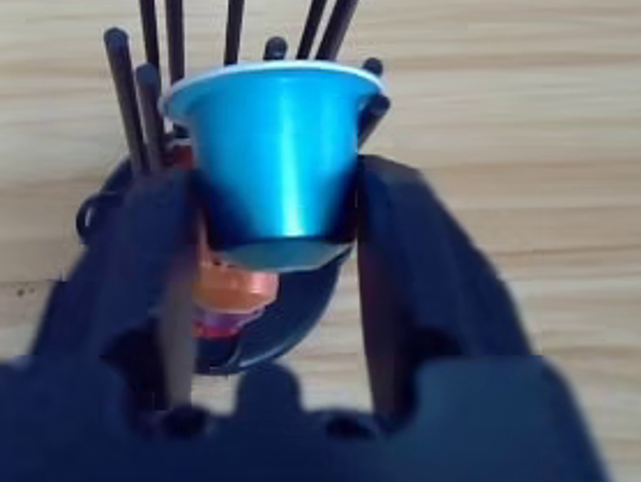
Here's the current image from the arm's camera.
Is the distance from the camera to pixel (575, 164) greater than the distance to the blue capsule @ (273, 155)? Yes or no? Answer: yes
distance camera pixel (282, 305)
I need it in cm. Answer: roughly 29.3 centimetres
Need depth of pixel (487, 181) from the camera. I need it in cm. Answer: roughly 33.5 centimetres
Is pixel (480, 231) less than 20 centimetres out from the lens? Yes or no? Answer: no
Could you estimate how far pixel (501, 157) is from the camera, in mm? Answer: roughly 340 millimetres
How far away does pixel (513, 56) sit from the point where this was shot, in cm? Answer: roughly 35.6 centimetres
